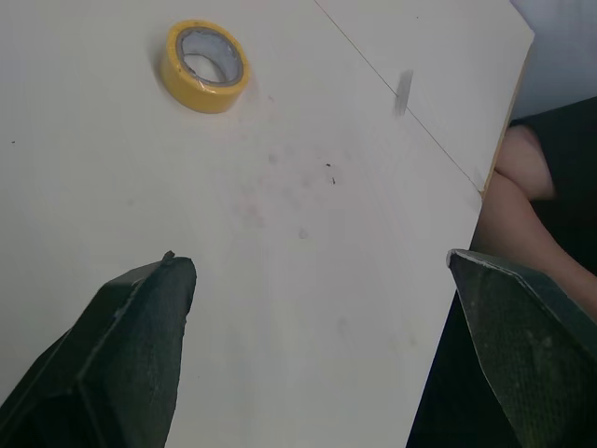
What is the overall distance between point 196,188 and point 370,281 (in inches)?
4.89

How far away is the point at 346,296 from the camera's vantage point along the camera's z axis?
22.5cm

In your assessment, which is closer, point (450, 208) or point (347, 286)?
point (347, 286)

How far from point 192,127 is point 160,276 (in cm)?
14.3

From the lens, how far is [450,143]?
1.146ft

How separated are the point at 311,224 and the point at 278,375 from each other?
8.9 cm

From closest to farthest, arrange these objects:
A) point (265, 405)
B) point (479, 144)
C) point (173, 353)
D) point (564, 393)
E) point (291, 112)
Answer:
1. point (564, 393)
2. point (173, 353)
3. point (265, 405)
4. point (291, 112)
5. point (479, 144)

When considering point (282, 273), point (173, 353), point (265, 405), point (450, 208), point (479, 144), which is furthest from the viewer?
point (479, 144)

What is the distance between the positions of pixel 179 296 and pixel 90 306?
2.5 cm

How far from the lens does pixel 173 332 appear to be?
85 mm

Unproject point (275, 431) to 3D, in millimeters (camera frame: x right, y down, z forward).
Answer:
(-11, 98, 174)

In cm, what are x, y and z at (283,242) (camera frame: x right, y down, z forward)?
(-1.0, 0.9, 21.2)

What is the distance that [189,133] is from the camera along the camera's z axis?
7.88 inches

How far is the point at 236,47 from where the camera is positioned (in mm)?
214

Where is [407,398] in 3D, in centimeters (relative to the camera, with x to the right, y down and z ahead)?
(6.7, 10.7, 22.8)

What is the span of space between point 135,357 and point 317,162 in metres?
0.197

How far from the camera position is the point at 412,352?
242mm

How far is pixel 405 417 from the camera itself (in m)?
0.223

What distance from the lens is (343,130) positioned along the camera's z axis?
0.271m

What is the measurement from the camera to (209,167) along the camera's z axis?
0.201 m

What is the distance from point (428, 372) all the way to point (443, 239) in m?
0.107

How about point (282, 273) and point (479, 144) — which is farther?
point (479, 144)

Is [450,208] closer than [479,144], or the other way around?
[450,208]
